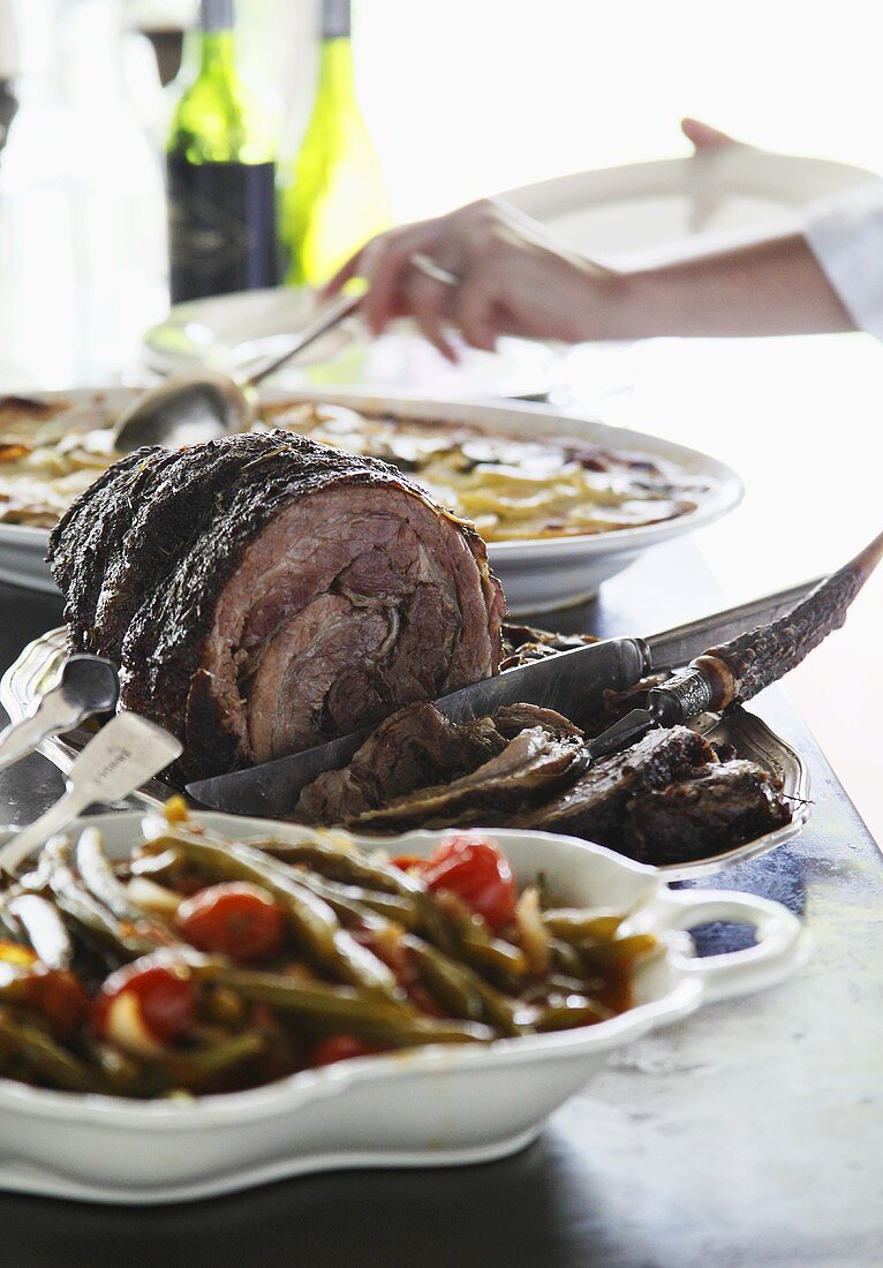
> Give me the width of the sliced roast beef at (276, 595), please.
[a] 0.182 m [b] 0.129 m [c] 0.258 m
[b]
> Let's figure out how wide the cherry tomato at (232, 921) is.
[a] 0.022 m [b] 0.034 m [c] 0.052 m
[a]
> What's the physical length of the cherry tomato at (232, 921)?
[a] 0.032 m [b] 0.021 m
[a]
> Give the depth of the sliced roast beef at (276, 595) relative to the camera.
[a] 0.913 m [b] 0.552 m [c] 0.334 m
[a]
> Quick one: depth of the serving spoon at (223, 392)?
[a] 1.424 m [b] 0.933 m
[a]
